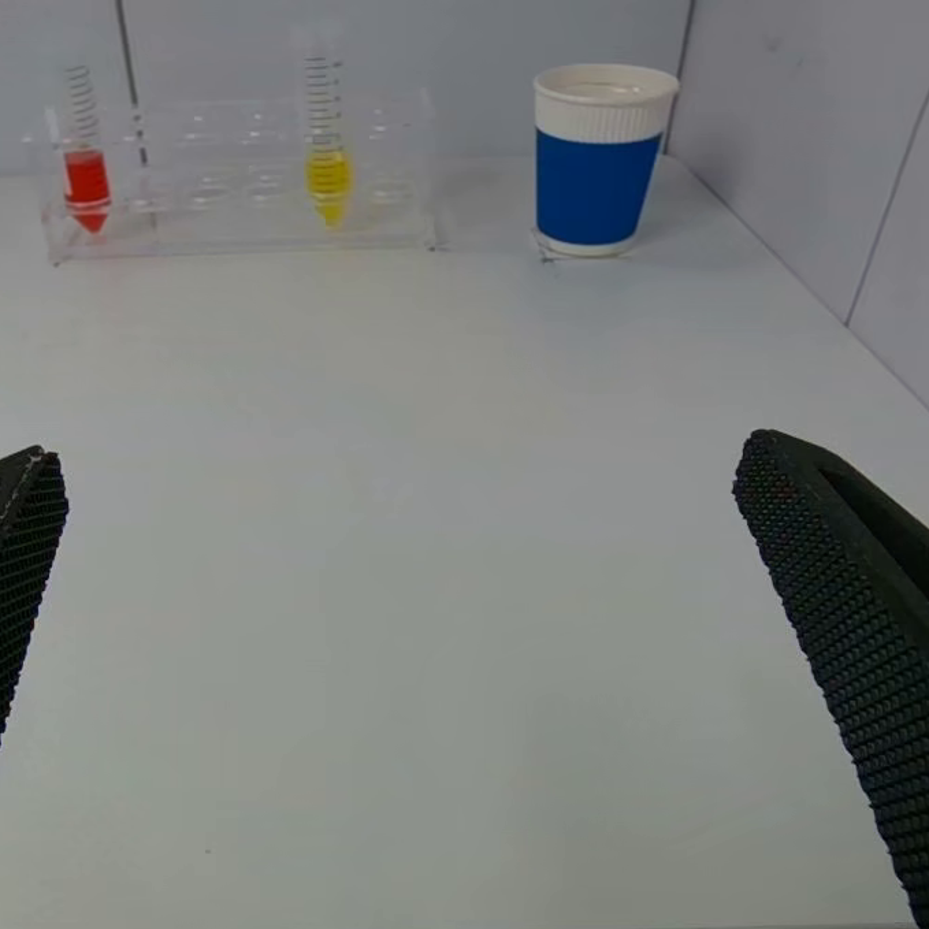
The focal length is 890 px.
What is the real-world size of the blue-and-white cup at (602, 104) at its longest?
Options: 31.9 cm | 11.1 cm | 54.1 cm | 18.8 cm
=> 11.1 cm
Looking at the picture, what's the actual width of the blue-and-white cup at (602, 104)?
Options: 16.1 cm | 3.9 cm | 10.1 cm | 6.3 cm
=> 6.3 cm
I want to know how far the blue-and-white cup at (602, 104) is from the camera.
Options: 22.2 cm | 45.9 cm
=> 45.9 cm
